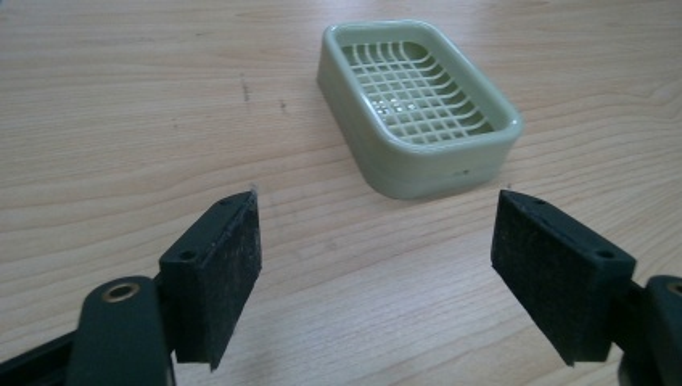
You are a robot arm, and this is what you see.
(1) With the spot at pixel <407, 177> as zero, what's the depth of the spot at pixel <299, 114>?
Solution: roughly 43 millimetres
(2) From this vantage point, how far off is the spot at pixel <0, 108>?
Solution: roughly 189 millimetres
(3) What is the depth value of the spot at pixel <517, 188>?
Solution: roughly 199 millimetres
(4) Say which is more distant from the camera: the spot at pixel <512, 217> or the spot at pixel <452, 256>.
Solution: the spot at pixel <452, 256>
(5) Distance of the spot at pixel <20, 142> from the lens?
Solution: roughly 178 millimetres
(6) How far does the spot at pixel <299, 114> sit from the spot at pixel <407, 177>?
Solution: roughly 83 millimetres
